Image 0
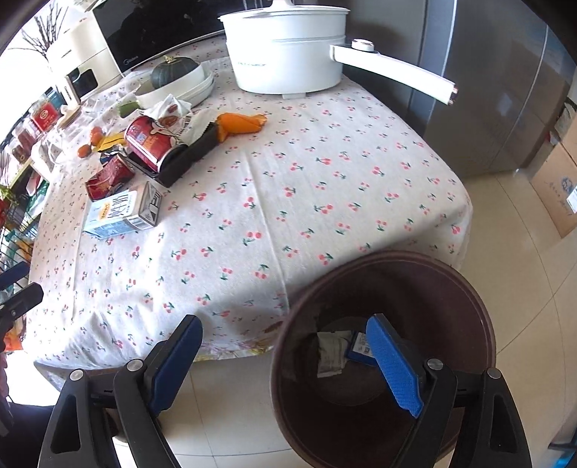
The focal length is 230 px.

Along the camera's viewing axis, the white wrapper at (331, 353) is 41.6 cm out.
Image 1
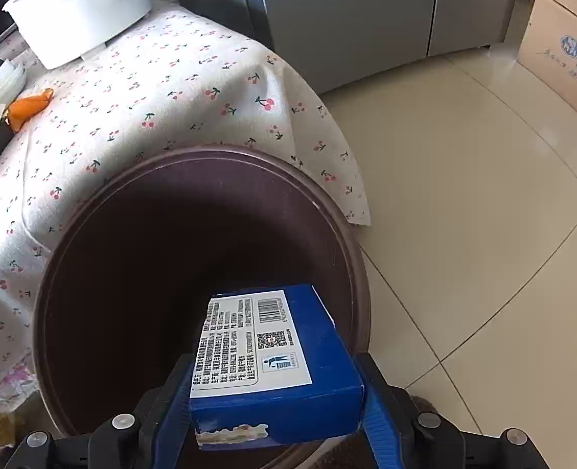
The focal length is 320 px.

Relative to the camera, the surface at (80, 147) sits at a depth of 22.7 cm.
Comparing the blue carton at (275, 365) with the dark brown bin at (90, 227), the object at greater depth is the dark brown bin.
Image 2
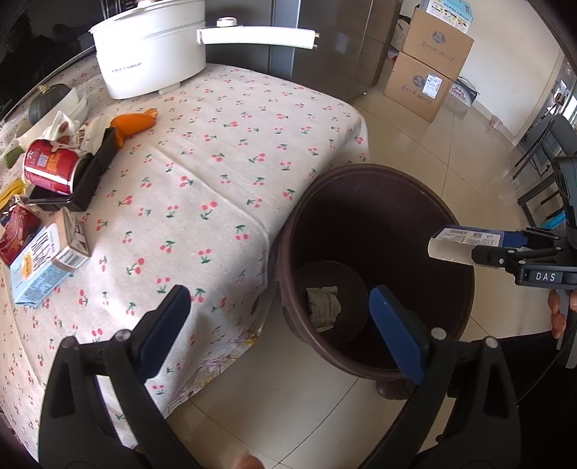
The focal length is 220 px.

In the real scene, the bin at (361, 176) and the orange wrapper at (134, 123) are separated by 31.1 cm, point to point.
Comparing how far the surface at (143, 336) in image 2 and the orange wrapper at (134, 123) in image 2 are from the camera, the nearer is the surface at (143, 336) in image 2.
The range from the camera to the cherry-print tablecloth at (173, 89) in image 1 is 24.0 cm.
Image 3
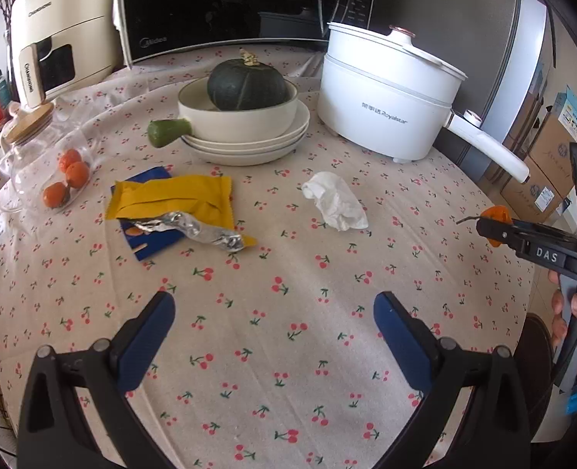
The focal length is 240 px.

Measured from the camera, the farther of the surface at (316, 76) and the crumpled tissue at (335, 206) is the surface at (316, 76).
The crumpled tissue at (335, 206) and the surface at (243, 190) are 10.4 cm apart.
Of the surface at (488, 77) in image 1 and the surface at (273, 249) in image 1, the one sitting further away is the surface at (488, 77) in image 1.
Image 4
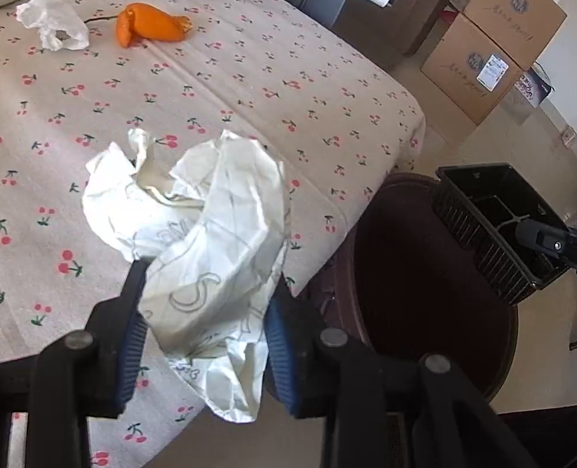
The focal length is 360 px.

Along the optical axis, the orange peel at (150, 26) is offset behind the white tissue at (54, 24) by 6.1 cm.
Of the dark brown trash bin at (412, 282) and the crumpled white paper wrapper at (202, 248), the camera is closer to the crumpled white paper wrapper.
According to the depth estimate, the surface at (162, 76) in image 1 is 26.0 cm from the camera.
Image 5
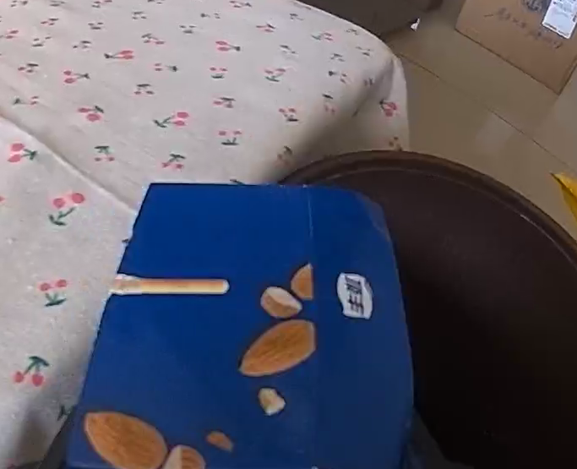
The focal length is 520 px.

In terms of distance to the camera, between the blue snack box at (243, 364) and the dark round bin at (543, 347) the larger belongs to the dark round bin.
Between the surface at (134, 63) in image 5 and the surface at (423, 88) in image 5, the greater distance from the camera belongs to the surface at (423, 88) in image 5.
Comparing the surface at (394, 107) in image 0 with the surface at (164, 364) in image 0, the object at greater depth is the surface at (394, 107) in image 0.
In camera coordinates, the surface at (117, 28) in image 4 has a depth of 24.9 cm.
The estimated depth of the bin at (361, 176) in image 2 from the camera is 27.8 cm.
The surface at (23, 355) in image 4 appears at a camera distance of 13.7 cm.
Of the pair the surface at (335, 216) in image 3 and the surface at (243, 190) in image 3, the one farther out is the surface at (243, 190) in image 3.
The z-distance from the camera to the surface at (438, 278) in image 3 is 21.0 cm.
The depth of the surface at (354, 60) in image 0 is 28.7 cm.
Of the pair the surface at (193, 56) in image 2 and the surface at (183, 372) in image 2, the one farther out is the surface at (193, 56) in image 2.
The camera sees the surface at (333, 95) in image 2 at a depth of 65.9 cm.
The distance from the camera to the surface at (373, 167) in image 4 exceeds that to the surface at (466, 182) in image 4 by 4.4 cm.
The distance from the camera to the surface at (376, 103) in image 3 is 25.9 cm.
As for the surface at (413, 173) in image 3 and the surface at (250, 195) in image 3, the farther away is the surface at (413, 173) in image 3.
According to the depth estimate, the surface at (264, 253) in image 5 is 12.7 cm from the camera.
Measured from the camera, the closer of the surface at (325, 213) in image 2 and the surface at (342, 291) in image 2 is the surface at (325, 213) in image 2.
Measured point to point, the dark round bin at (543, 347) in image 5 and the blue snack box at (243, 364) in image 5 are 30.5 cm apart.
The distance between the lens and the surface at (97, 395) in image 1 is 21.0 cm.
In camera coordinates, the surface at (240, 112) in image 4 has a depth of 26.9 cm.
